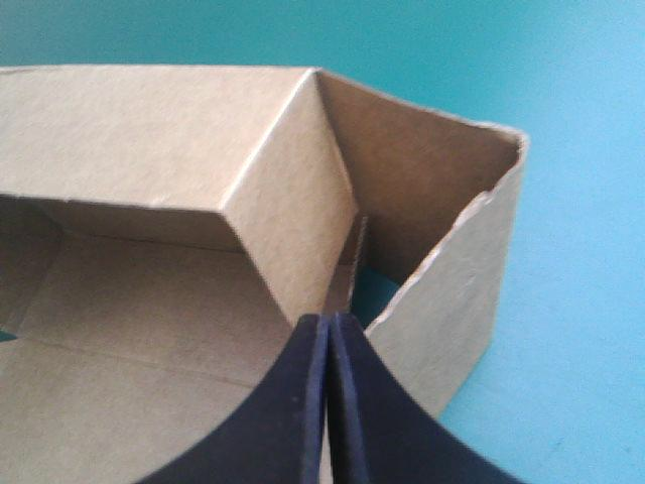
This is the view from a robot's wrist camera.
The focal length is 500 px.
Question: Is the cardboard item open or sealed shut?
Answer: The cardboard item is open, with its inside visible.

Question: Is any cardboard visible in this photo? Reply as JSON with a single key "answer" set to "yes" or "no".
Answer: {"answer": "yes"}

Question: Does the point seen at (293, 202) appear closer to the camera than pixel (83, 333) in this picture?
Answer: yes

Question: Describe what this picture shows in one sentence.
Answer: An open, folded brown cardboard structure sits on a blue-green surface, with dark gripper fingers reaching in from the bottom of the view.

